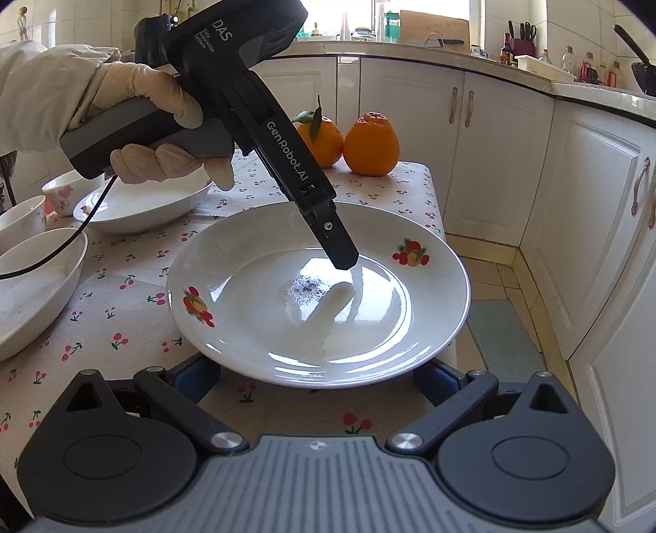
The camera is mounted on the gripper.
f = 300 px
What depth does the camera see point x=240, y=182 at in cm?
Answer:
Approximately 38.6 centimeters.
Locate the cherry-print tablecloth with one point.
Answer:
x=119, y=287
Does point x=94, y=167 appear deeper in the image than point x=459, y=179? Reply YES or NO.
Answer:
NO.
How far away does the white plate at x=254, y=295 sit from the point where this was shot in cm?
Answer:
Approximately 17.9 centimeters.
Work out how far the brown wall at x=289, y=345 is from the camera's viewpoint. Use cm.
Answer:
Not in view.
